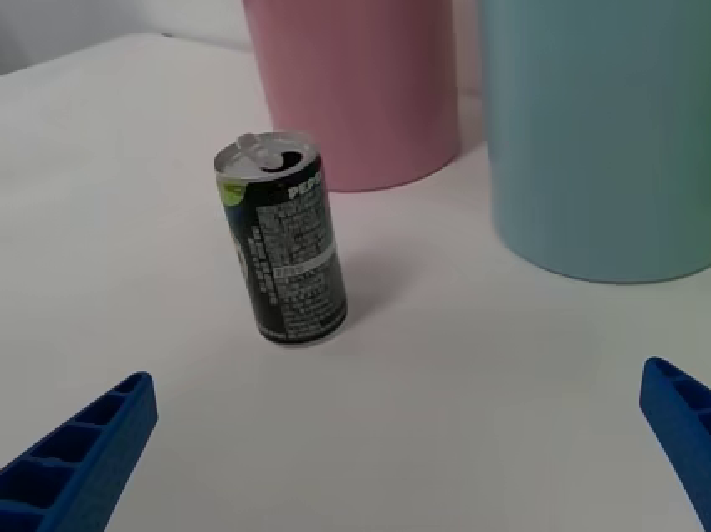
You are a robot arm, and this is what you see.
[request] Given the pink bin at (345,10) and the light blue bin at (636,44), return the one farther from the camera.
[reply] the pink bin
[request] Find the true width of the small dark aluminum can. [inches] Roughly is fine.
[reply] about 2 inches
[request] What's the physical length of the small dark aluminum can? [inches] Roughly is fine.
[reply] about 4 inches
